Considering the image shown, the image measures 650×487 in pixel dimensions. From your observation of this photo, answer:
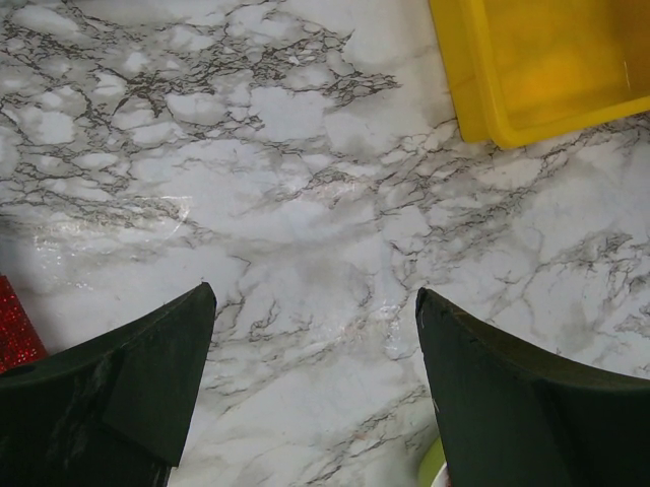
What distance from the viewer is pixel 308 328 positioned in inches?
12.35

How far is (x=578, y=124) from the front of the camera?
312 millimetres

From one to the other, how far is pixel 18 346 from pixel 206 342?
15.8 cm

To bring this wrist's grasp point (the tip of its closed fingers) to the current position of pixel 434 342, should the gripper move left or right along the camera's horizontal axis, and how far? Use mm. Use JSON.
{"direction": "right", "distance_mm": 40}

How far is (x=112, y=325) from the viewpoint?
27.0cm

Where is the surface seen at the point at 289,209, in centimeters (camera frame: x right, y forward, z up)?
(-2.9, 30.7, 3.0)

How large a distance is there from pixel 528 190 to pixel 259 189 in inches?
10.07

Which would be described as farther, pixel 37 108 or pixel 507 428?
pixel 37 108

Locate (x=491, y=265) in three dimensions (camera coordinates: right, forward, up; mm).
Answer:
(151, 366, -16)

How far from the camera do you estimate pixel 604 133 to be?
40.7cm

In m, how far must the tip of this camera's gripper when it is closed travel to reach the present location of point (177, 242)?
0.168

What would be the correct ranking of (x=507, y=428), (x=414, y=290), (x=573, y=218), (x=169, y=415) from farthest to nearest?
(x=573, y=218) → (x=414, y=290) → (x=169, y=415) → (x=507, y=428)

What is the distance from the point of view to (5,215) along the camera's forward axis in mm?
249

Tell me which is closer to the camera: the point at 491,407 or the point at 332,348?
the point at 491,407

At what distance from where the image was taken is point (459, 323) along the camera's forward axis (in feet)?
0.344

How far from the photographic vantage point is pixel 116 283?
27.0 cm

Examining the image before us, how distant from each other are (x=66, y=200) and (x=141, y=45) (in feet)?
0.386

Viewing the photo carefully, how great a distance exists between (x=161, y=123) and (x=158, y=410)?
0.746 feet

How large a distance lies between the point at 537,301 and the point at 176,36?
1.268ft

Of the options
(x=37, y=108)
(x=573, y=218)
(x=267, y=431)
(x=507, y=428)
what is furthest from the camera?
(x=573, y=218)

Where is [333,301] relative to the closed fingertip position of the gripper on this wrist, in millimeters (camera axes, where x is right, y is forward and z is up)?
(11, 170, -24)

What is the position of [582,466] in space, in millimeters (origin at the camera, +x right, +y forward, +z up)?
(37, 57, -31)

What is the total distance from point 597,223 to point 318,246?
0.991ft

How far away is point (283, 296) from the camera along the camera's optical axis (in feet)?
1.006

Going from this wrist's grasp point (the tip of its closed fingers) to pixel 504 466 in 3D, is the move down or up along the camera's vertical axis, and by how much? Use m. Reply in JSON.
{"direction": "down", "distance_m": 0.024}

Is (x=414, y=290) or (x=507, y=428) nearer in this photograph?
(x=507, y=428)

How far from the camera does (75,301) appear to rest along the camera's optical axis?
26.3 centimetres
